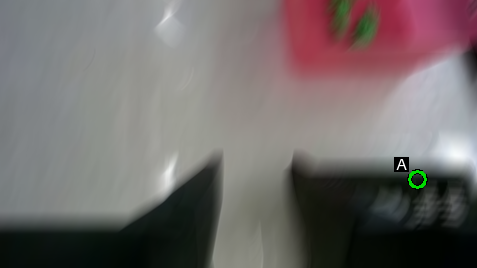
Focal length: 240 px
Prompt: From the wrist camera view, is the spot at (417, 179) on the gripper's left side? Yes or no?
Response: No

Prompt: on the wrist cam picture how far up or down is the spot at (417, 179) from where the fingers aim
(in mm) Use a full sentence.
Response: On the wrist cam picture, the spot at (417, 179) is away from where the fingers aim, vertically, by 66 mm down.

